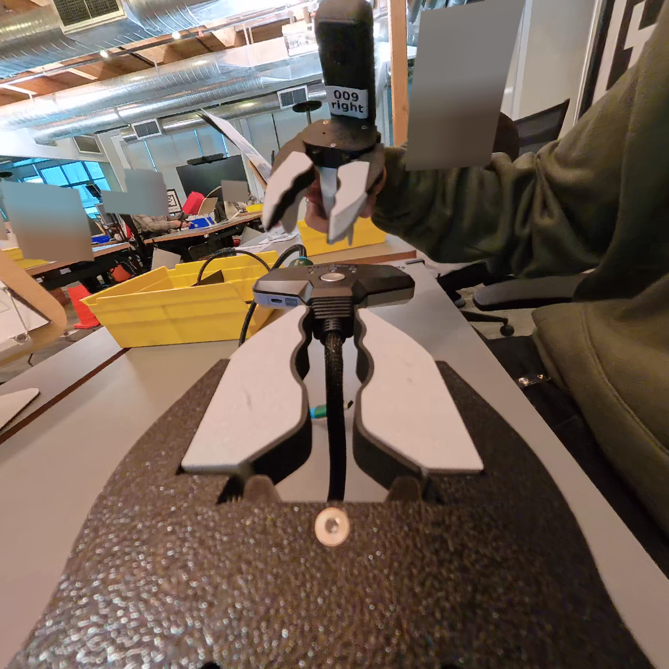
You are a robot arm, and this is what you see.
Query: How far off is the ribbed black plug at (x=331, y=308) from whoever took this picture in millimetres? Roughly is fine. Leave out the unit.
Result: 141
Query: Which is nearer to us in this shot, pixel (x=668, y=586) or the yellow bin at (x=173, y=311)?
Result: pixel (x=668, y=586)
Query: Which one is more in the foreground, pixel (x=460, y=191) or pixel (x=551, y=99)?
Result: pixel (x=460, y=191)
